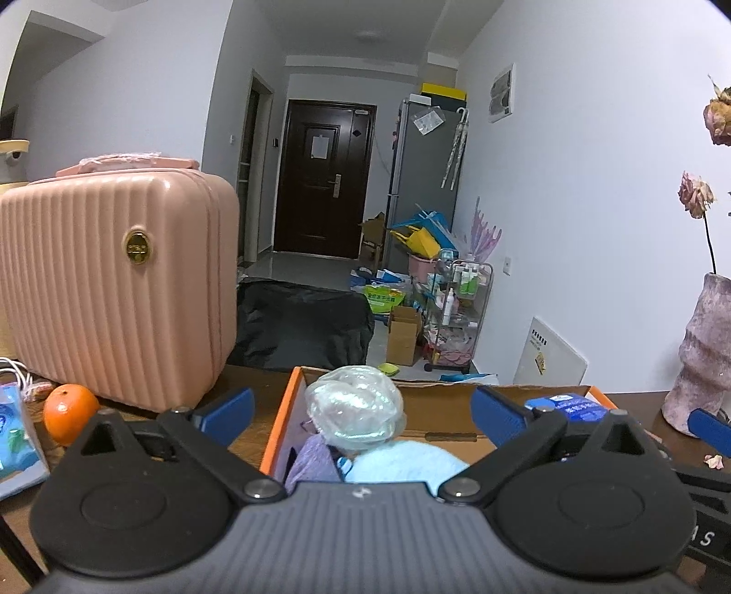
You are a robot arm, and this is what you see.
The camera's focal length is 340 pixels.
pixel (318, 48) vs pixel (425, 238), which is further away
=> Pixel (318, 48)
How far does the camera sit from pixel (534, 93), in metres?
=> 1.29 metres
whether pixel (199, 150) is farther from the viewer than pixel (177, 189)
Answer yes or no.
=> Yes
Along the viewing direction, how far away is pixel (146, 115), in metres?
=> 1.94 metres
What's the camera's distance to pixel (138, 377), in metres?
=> 0.26 metres
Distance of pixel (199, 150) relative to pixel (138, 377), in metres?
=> 2.38 metres
